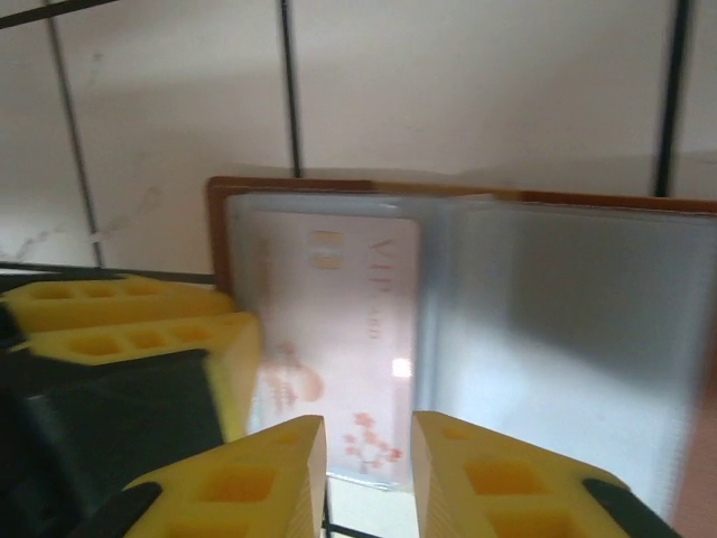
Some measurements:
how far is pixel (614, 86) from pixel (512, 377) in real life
I'd say 3.0 inches.
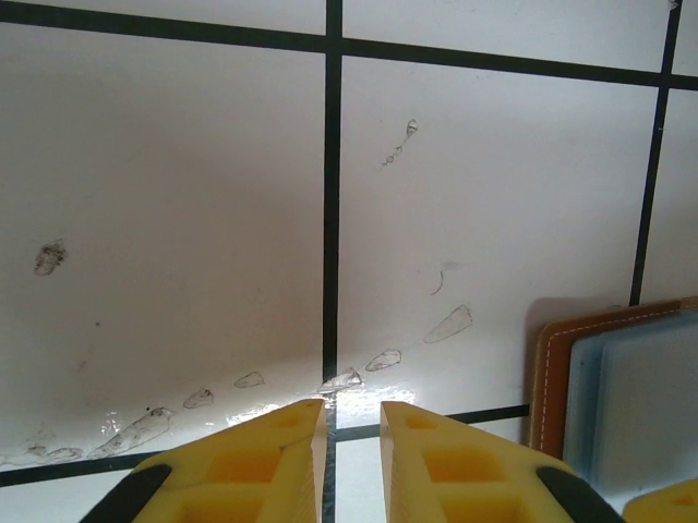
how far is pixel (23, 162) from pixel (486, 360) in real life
I'd say 4.9 inches.
